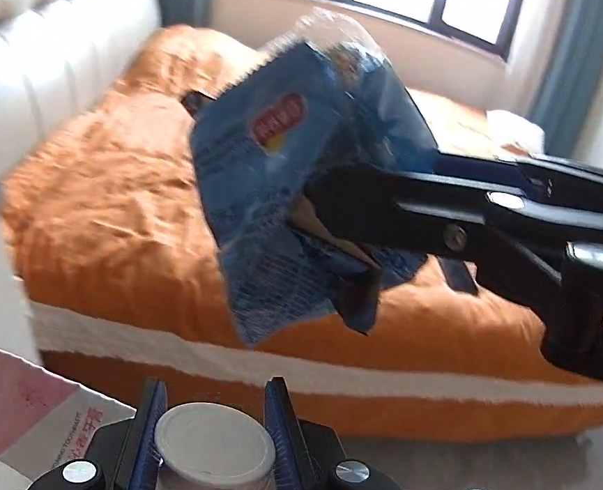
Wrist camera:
- How far away does pixel 204,339 sit from the point where this was shot? Measure in cm. Reply in plain English.
- About 66.9 centimeters from the camera.
- Please determine whether pixel 256,161 is closer to the camera than pixel 57,323. (Y/N)
- Y
- In this picture, how far from the camera is pixel 30,114? Measure in cm. Reply in plain English.
- The depth is 66.6 centimeters.
- how far away is pixel 256,161 from pixel 57,323
Measure in cm. Reply in plain English.
- I get 63.1 centimeters.
- If I'm looking through this camera, how far away is pixel 464,64? Measure in cm. Reply in plain English.
- Maybe 228.4 centimeters.
- Which of pixel 462,200 and pixel 245,37 is at the front, depth-wise? Reply in plain English.
- I'd say pixel 462,200.
- From pixel 245,37, how far is pixel 462,200? Measure in cm. Reply in plain English.
- The distance is about 233.0 centimeters.
